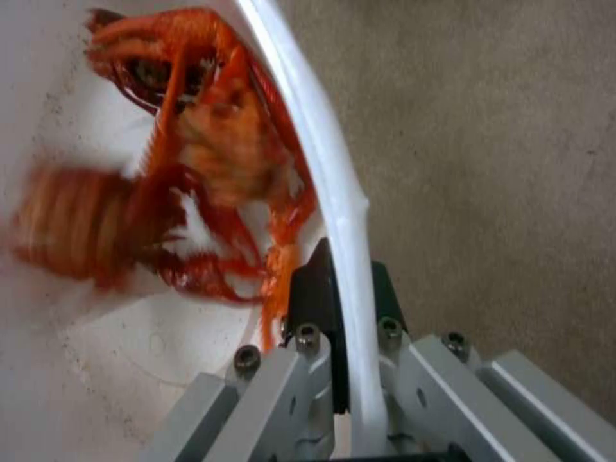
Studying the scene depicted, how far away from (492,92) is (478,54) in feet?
0.211

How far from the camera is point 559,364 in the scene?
659 mm

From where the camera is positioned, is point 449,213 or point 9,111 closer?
point 9,111

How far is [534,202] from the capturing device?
0.639 metres

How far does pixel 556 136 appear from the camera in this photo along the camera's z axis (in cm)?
61.3

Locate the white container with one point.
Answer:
[334,180]

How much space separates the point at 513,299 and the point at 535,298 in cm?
4.0

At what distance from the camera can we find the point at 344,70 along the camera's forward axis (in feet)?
2.388

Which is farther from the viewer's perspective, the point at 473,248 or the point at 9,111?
the point at 473,248

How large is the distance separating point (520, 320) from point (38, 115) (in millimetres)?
812

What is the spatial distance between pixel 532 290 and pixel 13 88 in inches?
32.05

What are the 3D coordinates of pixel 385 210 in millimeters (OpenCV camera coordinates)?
(182, -37, 745)

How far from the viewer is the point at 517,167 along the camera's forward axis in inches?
25.25

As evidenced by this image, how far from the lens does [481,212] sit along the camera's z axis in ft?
2.212

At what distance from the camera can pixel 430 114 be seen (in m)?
0.684

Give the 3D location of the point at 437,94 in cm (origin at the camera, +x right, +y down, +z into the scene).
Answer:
(27.8, -22.3, 67.4)

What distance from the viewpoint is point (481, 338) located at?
27.78 inches
